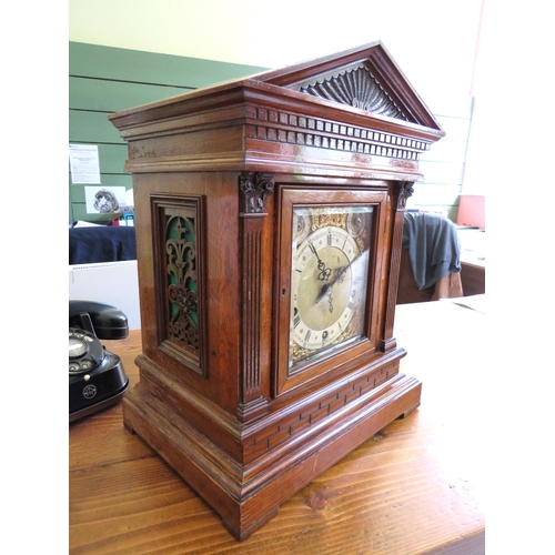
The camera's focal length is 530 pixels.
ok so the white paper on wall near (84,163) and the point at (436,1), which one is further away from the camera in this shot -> point at (436,1)
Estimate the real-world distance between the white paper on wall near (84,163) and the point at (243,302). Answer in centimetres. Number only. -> 332.3
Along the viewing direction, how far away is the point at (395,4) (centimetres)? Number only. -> 480.6
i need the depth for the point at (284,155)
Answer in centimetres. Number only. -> 105.8
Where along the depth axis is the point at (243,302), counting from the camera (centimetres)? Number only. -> 107.9
